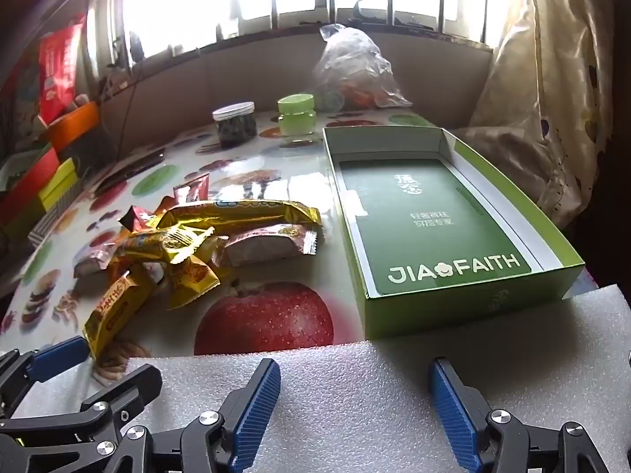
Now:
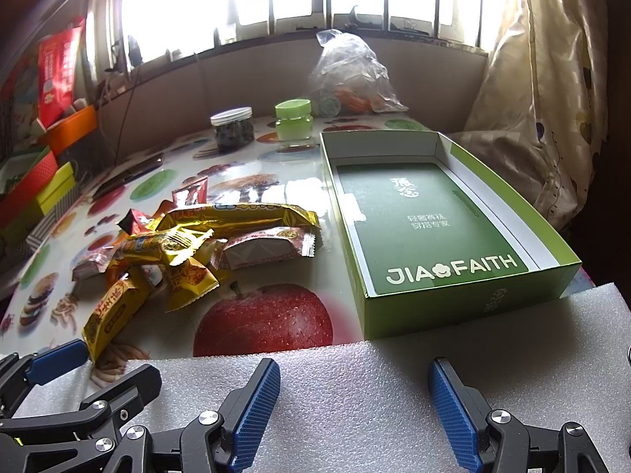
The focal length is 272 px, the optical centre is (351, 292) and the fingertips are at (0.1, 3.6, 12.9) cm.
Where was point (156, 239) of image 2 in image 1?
[157, 237]
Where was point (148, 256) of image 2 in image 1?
[149, 254]
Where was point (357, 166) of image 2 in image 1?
[360, 162]
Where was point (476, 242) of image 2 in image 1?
[480, 241]
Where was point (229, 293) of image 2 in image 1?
[230, 291]
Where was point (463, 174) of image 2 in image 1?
[468, 171]
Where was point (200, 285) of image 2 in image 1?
[202, 283]
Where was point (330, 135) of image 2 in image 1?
[333, 131]
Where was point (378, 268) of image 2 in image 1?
[380, 267]
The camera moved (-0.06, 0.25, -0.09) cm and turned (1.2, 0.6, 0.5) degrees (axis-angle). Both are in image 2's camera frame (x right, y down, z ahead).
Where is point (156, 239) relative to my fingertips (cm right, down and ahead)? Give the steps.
In image 1: (157, 237)
Lens distortion: too large to triangulate
Depth by eye ≈ 13.5 cm
Right of the camera ≈ -12.2 cm
Down from the camera ≈ -3.3 cm
From the fingertips = (right, down, depth) − fingertips = (-12.2, -3.3, 13.5) − (0.1, 3.6, 12.9) = (-12.3, -6.9, 0.6) cm
Between the fingers? no
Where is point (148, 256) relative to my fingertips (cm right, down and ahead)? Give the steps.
In image 1: (149, 254)
Lens distortion: too large to triangulate
Depth by eye ≈ 13.8 cm
Right of the camera ≈ -13.1 cm
Down from the camera ≈ -2.3 cm
From the fingertips = (right, down, depth) − fingertips = (-13.1, -2.3, 13.8) − (0.1, 3.6, 12.9) = (-13.2, -5.9, 0.9) cm
Between the fingers? no
